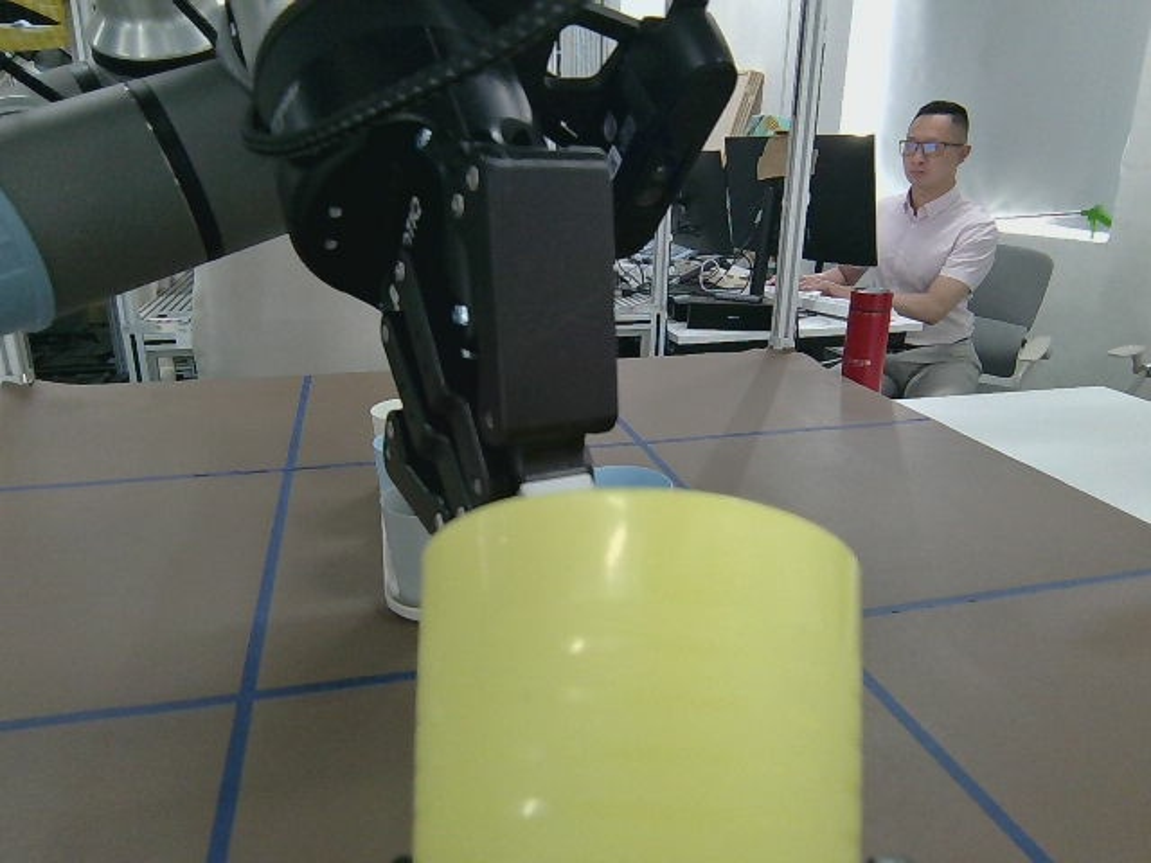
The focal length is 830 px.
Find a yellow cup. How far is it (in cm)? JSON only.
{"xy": [637, 693], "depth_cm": 11.7}
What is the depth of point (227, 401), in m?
1.134
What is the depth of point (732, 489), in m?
0.858
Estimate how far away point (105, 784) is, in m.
0.456
